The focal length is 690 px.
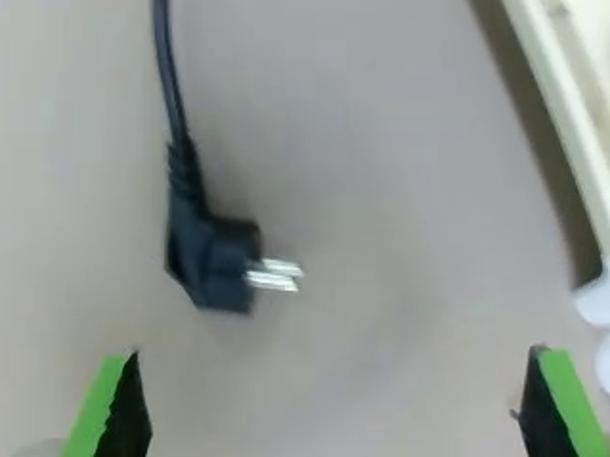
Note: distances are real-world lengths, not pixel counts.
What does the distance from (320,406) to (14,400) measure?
133 mm

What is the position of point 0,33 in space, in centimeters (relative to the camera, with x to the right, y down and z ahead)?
(-12.8, -8.0, 26.2)

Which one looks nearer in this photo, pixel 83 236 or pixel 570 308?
pixel 83 236

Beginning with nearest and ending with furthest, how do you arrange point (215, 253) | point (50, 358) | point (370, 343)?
point (215, 253) < point (50, 358) < point (370, 343)

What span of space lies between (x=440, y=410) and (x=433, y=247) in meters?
0.075

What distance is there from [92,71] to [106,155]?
35 mm

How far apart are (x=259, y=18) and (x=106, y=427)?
205 millimetres

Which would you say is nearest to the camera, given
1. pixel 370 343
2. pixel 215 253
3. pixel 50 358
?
pixel 215 253

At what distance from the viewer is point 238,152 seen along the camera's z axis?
0.281 m

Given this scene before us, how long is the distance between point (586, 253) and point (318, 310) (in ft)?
0.427

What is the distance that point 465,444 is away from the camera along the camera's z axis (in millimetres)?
308

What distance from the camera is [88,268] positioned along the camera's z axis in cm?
27.6

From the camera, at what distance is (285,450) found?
0.969 feet

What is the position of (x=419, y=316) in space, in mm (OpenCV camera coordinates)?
(50, 39, 299)

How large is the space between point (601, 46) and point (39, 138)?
0.222m

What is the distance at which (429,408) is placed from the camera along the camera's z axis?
304 millimetres

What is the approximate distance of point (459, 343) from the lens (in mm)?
303

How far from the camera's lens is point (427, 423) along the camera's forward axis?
11.98 inches

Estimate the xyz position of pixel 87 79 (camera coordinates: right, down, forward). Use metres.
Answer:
(-0.090, -0.060, 0.269)

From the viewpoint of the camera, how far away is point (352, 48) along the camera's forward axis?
0.935 ft

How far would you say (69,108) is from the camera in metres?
0.269

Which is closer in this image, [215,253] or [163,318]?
[215,253]

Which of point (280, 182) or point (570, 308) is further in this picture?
point (570, 308)
